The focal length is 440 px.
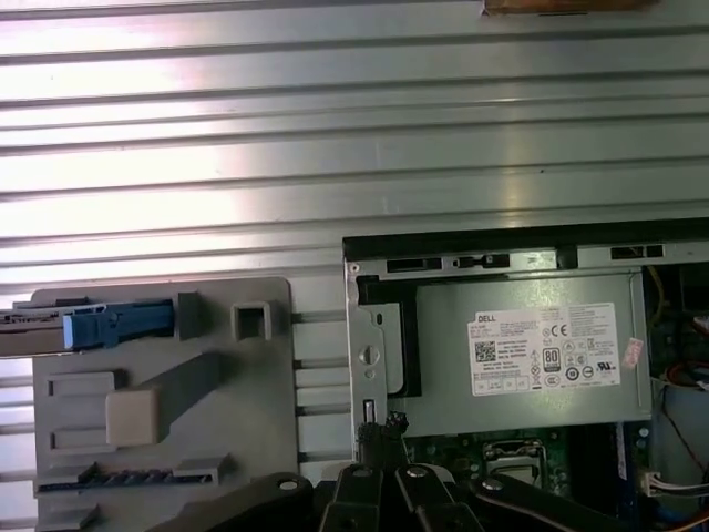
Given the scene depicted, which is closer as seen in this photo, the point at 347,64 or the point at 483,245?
the point at 483,245

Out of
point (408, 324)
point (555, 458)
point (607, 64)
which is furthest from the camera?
point (607, 64)

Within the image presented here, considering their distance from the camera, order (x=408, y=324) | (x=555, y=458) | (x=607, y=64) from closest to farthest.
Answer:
(x=408, y=324), (x=555, y=458), (x=607, y=64)

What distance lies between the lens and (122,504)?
360 millimetres

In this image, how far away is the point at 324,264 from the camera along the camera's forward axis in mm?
380

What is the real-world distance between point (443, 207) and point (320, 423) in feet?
0.70

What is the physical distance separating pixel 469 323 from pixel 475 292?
0.02 m

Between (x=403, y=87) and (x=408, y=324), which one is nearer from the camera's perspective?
(x=408, y=324)

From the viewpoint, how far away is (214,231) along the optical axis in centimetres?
37.8

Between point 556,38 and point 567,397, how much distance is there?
1.076ft

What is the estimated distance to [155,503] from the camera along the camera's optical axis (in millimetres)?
360

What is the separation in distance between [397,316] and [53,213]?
1.096 ft

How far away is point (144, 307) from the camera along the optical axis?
29.4 cm

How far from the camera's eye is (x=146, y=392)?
232 mm

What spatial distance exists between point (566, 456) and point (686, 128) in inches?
12.13

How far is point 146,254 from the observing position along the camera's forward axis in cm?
37.7

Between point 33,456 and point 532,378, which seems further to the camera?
point 33,456

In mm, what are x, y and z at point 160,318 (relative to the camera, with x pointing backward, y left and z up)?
(-314, 138, -33)

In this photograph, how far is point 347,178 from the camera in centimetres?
38.2

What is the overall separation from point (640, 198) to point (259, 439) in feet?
1.29

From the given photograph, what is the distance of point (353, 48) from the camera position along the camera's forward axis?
1.260 ft

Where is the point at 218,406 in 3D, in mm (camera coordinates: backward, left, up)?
(-367, 113, -113)

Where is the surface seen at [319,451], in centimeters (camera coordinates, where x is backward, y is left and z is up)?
(-37.2, 2.8, -15.3)
